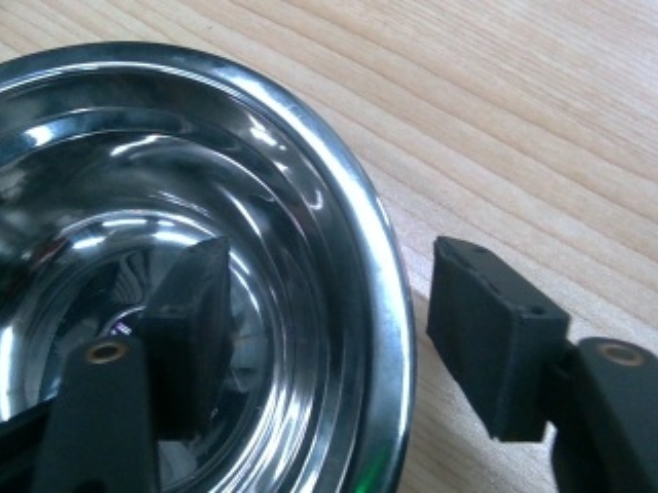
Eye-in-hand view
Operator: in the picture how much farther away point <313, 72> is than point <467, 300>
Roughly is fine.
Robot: 7 centimeters
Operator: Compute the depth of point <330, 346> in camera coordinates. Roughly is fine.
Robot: 10 centimeters
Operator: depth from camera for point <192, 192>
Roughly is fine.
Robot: 11 centimeters
